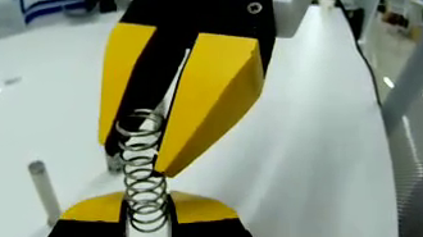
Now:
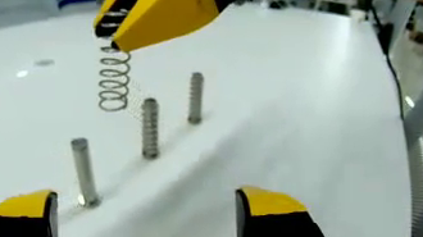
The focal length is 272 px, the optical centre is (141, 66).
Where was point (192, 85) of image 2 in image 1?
hidden
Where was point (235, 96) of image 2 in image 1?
hidden
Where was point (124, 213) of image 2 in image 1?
hidden
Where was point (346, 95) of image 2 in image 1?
[321, 85]
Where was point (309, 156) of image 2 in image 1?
[287, 153]
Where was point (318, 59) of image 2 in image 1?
[290, 52]
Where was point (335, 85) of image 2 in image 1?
[308, 76]
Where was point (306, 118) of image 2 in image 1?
[282, 114]
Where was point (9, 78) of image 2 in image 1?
out of view
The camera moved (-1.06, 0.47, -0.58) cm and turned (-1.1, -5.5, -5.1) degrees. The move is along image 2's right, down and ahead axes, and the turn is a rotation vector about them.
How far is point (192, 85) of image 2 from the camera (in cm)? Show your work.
Match in image 1: hidden, so can't triangulate
Depth ≈ 28.5 cm
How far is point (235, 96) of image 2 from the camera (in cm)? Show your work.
Match in image 1: hidden, so can't triangulate
Depth ≈ 36.1 cm
